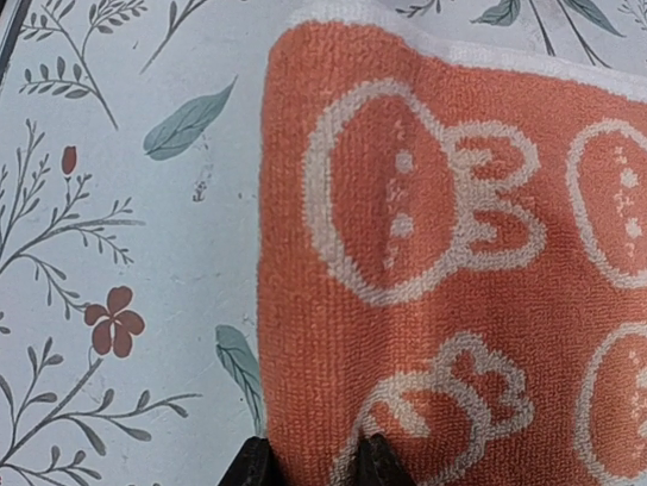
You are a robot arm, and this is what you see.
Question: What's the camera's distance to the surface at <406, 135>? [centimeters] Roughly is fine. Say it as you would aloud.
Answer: nine centimetres

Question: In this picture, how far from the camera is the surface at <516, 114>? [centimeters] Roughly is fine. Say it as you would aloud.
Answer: ten centimetres

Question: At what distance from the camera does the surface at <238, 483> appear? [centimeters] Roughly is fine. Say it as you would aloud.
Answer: seven centimetres

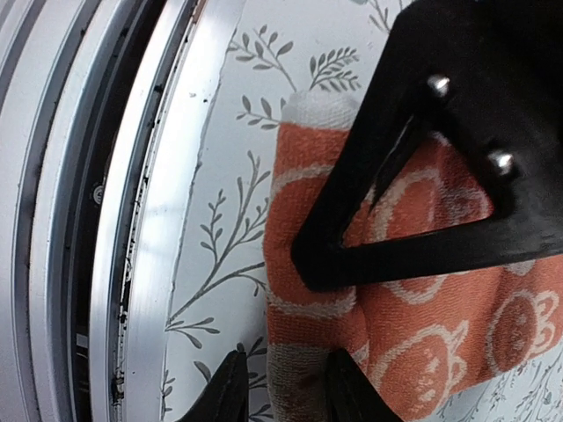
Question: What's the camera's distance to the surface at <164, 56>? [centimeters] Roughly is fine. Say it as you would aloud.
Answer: eleven centimetres

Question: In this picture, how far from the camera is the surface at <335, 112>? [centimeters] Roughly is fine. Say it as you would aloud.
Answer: eight centimetres

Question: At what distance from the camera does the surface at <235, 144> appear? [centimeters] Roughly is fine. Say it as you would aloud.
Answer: ten centimetres

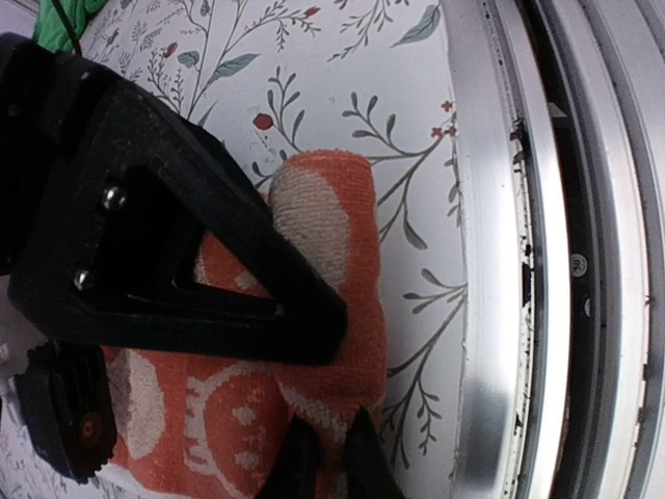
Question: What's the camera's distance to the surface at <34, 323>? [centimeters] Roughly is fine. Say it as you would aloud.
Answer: seven centimetres

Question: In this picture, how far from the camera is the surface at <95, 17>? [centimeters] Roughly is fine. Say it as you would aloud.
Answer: twenty-seven centimetres

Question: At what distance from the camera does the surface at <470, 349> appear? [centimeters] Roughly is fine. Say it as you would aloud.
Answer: ten centimetres

